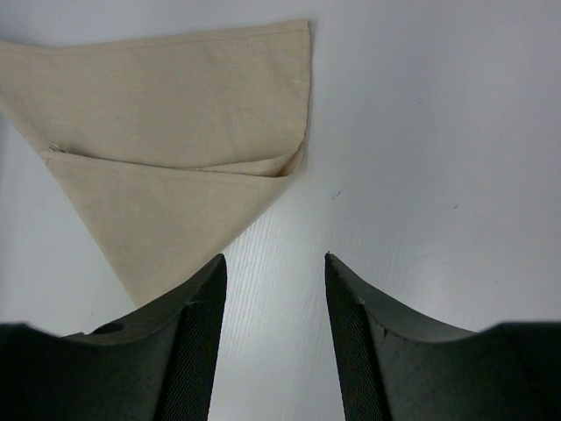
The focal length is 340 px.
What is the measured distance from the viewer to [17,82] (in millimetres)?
471

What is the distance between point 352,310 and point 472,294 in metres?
0.264

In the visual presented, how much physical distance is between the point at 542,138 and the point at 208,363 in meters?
0.324

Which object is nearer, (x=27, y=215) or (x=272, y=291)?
(x=272, y=291)

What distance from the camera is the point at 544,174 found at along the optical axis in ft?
0.943

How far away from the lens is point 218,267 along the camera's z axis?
134 mm

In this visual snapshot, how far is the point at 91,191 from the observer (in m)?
0.429

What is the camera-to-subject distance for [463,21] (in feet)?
1.001

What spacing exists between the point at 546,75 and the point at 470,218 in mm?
134

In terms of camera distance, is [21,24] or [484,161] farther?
[21,24]

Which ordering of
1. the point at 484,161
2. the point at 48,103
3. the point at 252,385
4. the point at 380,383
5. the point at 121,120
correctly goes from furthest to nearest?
the point at 48,103 > the point at 121,120 > the point at 252,385 > the point at 484,161 > the point at 380,383

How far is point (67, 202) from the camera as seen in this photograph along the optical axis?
1.459 ft

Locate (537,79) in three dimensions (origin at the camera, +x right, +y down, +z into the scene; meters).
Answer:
(0.220, -0.112, 0.288)

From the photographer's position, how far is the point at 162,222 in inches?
15.66

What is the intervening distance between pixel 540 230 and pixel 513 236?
0.021 m

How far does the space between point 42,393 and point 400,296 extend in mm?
323

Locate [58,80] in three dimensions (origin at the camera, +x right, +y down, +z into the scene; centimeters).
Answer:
(-29.2, -17.3, 44.9)

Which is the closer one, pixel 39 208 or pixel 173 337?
pixel 173 337

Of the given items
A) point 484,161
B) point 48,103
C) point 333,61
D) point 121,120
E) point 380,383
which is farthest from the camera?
point 48,103

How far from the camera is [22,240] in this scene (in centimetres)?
47.0

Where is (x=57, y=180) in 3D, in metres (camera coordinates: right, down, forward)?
(-0.292, -0.041, 0.448)

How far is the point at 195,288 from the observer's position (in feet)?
0.343

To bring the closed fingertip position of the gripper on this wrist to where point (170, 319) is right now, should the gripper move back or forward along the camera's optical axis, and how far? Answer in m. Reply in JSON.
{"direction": "back", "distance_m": 0.068}

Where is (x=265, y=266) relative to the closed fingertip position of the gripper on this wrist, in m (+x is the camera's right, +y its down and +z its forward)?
(-0.013, 0.037, 0.214)

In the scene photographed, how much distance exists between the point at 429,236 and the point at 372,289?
0.785 ft

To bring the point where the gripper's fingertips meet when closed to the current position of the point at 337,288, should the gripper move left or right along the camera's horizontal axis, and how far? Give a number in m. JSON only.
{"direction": "right", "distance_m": 0.022}

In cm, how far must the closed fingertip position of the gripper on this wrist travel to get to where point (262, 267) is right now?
21.9
